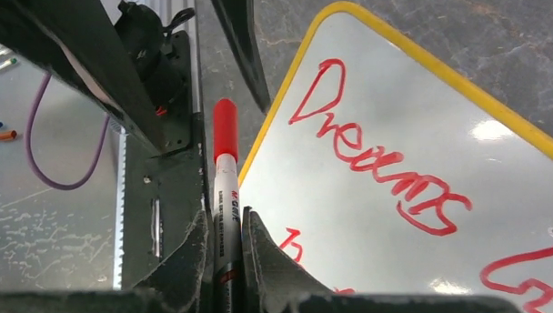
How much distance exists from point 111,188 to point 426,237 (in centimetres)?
41.8

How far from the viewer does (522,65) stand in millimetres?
403

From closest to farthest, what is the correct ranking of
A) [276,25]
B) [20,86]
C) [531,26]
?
1. [531,26]
2. [276,25]
3. [20,86]

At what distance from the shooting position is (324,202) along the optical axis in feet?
0.879

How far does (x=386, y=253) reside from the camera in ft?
0.774

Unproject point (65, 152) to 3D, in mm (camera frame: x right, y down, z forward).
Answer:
(-322, -7, 570)

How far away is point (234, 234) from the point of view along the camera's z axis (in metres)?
0.112

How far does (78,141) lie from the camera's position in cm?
57.0

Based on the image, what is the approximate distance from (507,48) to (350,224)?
283mm

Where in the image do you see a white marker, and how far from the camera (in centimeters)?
(226, 192), 15.0 centimeters

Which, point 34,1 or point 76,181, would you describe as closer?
point 34,1

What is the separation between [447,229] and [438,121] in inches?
2.18

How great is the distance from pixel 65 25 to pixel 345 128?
174 mm

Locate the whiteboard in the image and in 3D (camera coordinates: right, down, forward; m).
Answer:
(398, 119), at (0.066, -0.020, 0.223)

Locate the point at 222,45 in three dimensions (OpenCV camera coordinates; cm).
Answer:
(-7.6, -15.5, 55.1)

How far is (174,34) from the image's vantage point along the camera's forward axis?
58.7 cm

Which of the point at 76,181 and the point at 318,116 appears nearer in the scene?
the point at 318,116

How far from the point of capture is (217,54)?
0.546m

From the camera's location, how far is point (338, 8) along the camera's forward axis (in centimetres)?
24.5
